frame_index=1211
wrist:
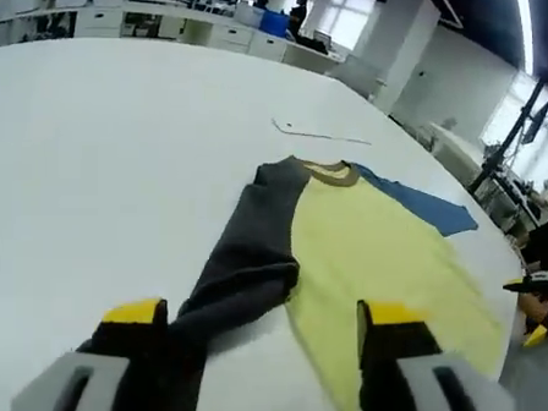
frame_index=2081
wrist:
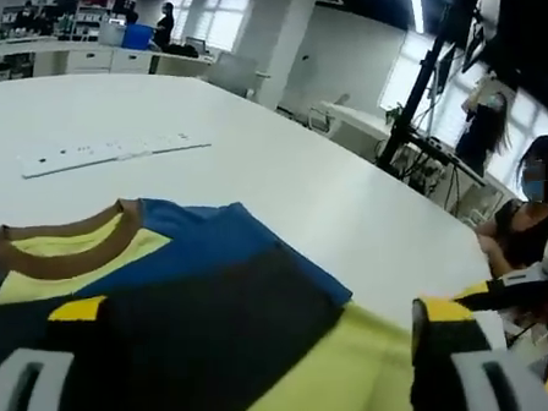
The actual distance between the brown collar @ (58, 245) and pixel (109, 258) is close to 44 millimeters.
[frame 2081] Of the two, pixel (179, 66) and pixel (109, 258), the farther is pixel (179, 66).
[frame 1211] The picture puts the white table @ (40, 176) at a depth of 195 millimeters.
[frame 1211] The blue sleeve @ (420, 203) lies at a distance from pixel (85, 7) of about 2365 millimeters.
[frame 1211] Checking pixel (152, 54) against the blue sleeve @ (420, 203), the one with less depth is the blue sleeve @ (420, 203).
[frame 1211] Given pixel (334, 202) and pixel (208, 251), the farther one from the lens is pixel (334, 202).
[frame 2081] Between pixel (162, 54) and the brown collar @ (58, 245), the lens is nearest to the brown collar @ (58, 245).
